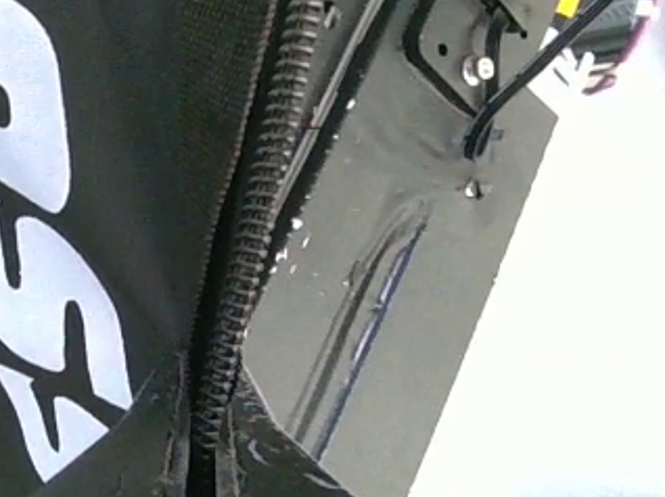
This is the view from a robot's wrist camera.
[request] Given point 394,420 and point 634,303, return the one closer to the camera.
[reply] point 394,420
[request] At what distance from the camera does point 337,345 appear, in cm? A rough figure will do.
[reply] 35
[request] How far does point 431,128 lie from the point of view of this shot, in cm? A rough figure will do.
[reply] 38
[request] does point 528,427 sit further than 20 centimeters away from the lens
[reply] yes
[request] How far is point 634,303 away from point 431,128, in cm? A rough figure will do.
[reply] 19
[request] Tell which is farther away: point 609,280 or point 235,234.
[reply] point 609,280
